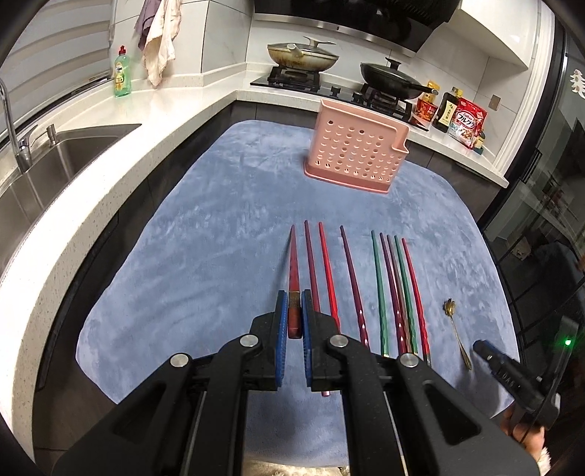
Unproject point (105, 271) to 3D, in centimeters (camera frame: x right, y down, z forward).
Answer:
(-27.2, 4.9, 24.7)

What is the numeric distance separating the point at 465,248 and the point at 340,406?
41.7 cm

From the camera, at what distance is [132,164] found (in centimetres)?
28.2

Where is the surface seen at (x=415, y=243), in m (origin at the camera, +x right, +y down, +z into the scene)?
(0.218, 0.010, 0.364)

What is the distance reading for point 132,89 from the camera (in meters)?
0.612

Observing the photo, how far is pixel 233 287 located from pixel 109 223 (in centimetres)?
21.4

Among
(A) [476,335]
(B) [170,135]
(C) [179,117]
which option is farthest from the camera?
(C) [179,117]

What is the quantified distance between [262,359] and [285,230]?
261 millimetres

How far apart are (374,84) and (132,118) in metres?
0.946

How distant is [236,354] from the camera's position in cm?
6.6

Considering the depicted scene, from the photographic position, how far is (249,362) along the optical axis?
68 millimetres

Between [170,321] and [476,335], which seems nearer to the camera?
[170,321]

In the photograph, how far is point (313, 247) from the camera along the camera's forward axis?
31.5 cm

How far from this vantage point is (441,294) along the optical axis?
301 mm

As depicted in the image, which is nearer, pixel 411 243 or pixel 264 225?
pixel 264 225

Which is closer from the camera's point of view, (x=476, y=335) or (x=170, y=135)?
(x=476, y=335)

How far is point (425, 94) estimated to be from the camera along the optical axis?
0.991 metres

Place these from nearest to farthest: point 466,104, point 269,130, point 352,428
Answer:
point 352,428 → point 269,130 → point 466,104

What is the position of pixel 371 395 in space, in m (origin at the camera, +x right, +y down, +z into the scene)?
(0.021, 0.042, 0.047)

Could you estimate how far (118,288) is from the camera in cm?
21.4

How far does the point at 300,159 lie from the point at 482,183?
3.177 feet

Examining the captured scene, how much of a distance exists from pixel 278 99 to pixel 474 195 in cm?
101.0

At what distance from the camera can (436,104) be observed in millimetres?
1028
